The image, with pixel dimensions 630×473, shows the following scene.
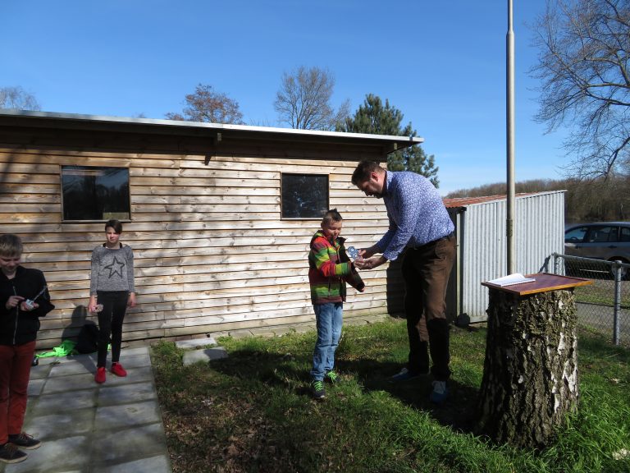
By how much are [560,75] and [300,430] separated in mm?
20220

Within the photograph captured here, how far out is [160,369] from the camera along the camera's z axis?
15.5 feet

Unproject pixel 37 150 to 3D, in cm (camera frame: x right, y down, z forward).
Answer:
(-364, -112, 542)

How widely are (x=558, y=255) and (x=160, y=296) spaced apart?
6.45 metres

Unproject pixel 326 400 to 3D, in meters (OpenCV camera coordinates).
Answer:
(0.10, 1.38, 3.50)

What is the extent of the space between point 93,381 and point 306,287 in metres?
3.42

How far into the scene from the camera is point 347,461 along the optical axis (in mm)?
2631

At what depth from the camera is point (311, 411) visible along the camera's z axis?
3312mm

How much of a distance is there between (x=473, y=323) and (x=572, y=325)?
4228 millimetres

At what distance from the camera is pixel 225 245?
637cm

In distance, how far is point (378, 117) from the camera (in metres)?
24.0

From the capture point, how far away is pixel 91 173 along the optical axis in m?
5.67

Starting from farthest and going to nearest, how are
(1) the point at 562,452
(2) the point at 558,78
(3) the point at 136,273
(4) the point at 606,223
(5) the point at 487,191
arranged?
1. (5) the point at 487,191
2. (2) the point at 558,78
3. (4) the point at 606,223
4. (3) the point at 136,273
5. (1) the point at 562,452

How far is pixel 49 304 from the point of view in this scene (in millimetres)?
3123

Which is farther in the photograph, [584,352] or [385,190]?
[584,352]

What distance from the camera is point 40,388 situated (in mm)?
4203

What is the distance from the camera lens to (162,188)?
5984 mm

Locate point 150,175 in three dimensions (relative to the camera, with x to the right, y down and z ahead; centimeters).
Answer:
(-235, -87, 592)

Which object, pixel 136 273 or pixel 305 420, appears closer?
pixel 305 420

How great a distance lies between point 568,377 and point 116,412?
3.54 metres

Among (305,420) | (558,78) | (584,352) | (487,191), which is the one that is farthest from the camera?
(487,191)

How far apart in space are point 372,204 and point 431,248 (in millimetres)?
3958

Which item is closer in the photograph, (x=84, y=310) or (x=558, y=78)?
(x=84, y=310)
